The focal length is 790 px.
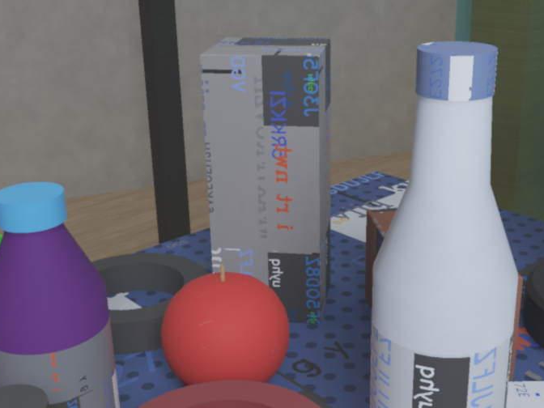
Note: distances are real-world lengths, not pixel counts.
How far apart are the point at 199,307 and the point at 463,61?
23.4 cm

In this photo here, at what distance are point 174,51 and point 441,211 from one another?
1.851 metres

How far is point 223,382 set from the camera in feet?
1.366

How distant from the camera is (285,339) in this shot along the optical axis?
0.473 metres

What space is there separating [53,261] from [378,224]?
0.848 ft

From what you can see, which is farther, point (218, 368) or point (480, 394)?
point (218, 368)

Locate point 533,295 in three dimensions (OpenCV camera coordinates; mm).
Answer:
(177, 62, 528)

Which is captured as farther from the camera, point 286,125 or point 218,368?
point 286,125

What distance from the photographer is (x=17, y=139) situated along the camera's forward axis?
8.708 feet

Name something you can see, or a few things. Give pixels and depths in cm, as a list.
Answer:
- box [270, 165]: 52.9 cm
- bottle [46, 304]: 35.0 cm

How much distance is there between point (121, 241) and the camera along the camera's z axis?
2408 millimetres

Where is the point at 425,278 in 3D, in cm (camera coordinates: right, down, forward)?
(6.0, 2.9, 30.5)

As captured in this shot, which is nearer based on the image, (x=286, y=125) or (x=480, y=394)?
(x=480, y=394)

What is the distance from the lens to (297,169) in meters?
0.526

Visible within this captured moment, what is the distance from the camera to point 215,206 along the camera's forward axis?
1.794 feet

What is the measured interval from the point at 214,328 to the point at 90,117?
2.366 metres

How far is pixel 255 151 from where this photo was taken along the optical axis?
1.730 ft

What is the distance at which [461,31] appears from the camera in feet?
5.482
